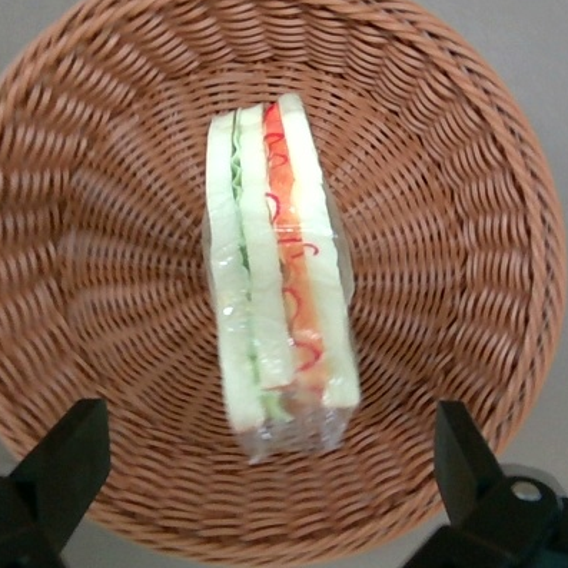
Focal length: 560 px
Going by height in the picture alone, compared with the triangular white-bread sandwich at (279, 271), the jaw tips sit lower.
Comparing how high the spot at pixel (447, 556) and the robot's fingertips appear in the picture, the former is lower.
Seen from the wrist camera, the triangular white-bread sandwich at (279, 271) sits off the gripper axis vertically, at 30 mm up.
